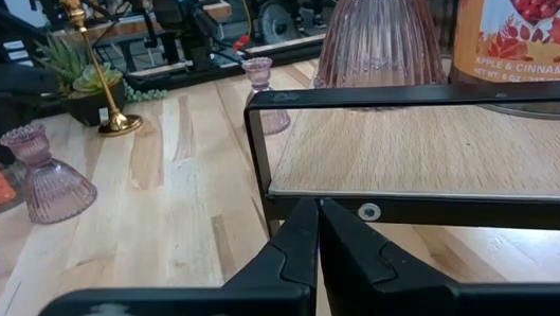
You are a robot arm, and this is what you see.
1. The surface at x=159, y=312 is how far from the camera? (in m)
I'd say 0.036 metres.
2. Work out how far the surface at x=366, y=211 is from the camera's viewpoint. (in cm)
About 11.2 centimetres.
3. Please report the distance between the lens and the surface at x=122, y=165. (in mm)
It's about 450 millimetres away.
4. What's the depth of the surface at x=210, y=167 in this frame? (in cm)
That's 41.9 centimetres.
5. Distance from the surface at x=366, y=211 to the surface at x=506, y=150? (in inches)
~2.3 inches
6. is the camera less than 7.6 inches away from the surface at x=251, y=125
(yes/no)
Yes
